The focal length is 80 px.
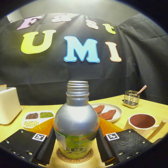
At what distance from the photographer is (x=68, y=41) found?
1.700 ft

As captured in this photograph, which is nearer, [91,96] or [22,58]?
[22,58]

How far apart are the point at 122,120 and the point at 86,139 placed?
0.278m

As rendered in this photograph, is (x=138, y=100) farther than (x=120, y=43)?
No

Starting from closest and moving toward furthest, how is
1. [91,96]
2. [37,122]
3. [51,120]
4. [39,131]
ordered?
[39,131], [51,120], [37,122], [91,96]

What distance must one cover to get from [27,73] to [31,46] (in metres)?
0.241

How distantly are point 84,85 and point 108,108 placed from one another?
0.362 meters

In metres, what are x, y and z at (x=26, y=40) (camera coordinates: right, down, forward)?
(-0.438, -0.412, 0.373)

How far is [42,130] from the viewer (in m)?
0.076

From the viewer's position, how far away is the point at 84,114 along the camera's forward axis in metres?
0.084

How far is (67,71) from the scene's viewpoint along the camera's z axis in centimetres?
52.7

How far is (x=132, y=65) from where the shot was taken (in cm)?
77.7

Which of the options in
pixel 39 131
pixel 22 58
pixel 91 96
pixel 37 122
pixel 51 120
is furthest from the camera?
pixel 91 96

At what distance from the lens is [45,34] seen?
435mm

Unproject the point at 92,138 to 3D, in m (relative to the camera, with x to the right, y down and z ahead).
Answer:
(0.014, 0.086, 0.080)

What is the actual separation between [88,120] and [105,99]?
549 mm

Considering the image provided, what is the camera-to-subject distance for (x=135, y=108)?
35.6cm

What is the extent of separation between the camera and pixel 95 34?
2.083ft

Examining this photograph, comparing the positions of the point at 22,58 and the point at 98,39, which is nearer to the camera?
the point at 22,58

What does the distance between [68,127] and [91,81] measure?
0.547m

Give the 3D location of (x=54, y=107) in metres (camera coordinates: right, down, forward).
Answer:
(-0.173, 0.164, 0.413)

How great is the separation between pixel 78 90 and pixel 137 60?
0.951m

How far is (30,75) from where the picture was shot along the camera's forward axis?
0.421m
